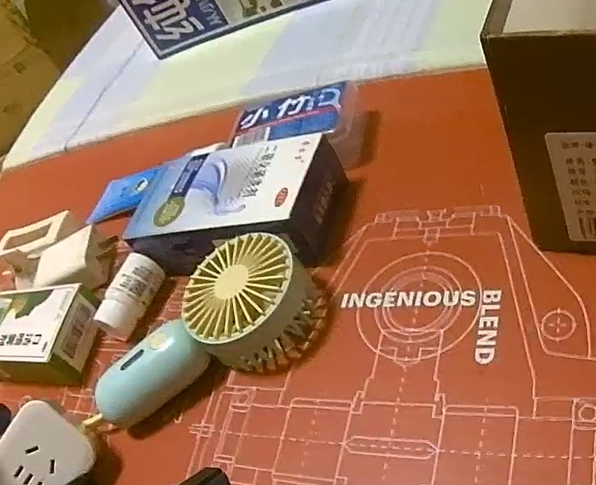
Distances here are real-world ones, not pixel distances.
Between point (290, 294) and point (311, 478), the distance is 3 inches.
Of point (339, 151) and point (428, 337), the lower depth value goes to point (428, 337).
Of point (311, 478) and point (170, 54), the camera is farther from point (170, 54).
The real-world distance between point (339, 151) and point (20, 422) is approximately 9 inches.
